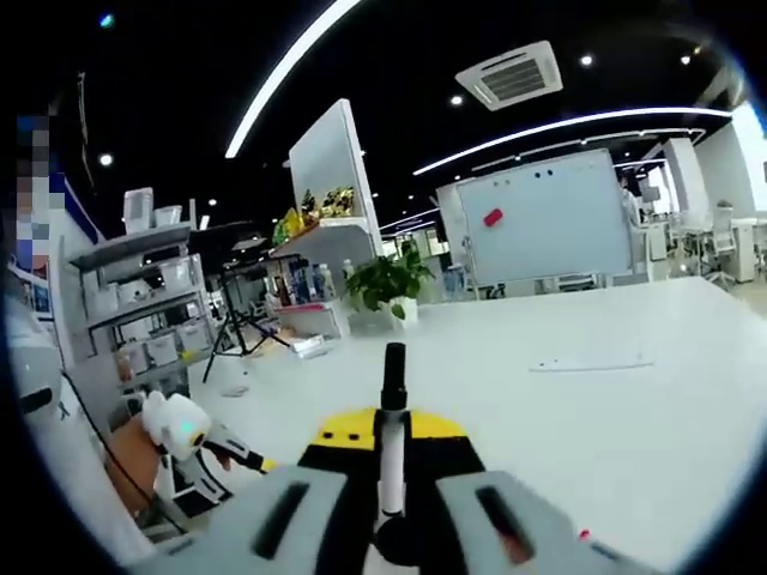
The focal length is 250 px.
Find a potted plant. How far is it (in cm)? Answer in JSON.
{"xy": [387, 282], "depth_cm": 93.8}
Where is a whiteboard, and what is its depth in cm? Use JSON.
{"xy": [563, 227], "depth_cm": 100.7}
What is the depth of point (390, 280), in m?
0.935
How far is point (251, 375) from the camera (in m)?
0.805
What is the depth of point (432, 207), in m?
5.358
